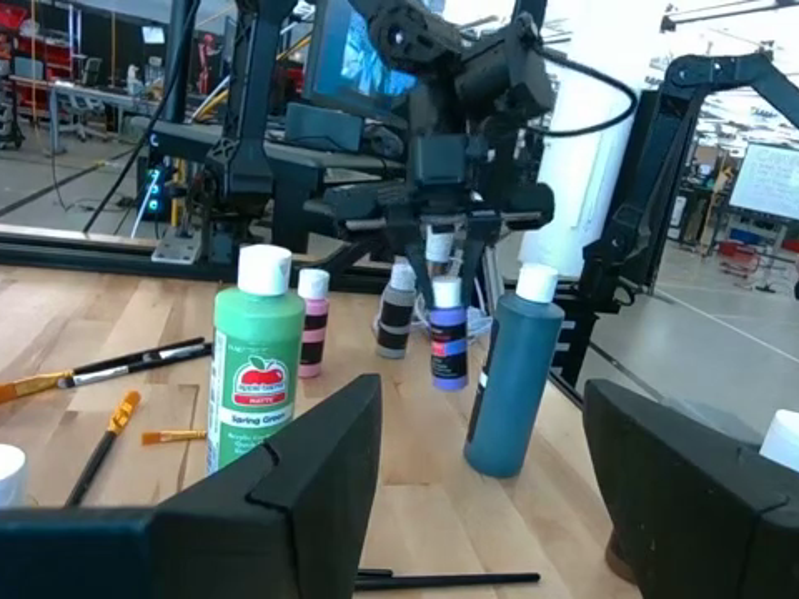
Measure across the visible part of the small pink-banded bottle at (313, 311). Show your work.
Actual size ≈ 10.2 cm
Edge pixels: (313, 270), (313, 376)
Apparent size = 376 - 270 = 106 px
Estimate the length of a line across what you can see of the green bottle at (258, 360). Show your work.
Actual size ≈ 4.6 cm
Edge pixels: (213, 357), (298, 363)
Apparent size = √((298 - 213)² + (363 - 357)²) = 85 px
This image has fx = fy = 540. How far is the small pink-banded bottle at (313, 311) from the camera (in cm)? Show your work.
Depth = focal length · actual size / apparent size = 540 · 10.2 / 106 = 52.0 cm
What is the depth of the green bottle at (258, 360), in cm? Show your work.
Depth = focal length · actual size / apparent size = 540 · 4.6 / 85 = 29.2 cm
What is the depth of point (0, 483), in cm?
18.8
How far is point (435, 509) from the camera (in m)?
0.37
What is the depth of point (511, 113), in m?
0.41
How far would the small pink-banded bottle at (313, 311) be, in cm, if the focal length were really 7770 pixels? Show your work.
Depth = focal length · actual size / apparent size = 7770 · 10.2 / 106 = 747.7 cm
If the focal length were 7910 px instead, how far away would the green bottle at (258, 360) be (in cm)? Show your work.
Depth = focal length · actual size / apparent size = 7910 · 4.6 / 85 = 428.1 cm
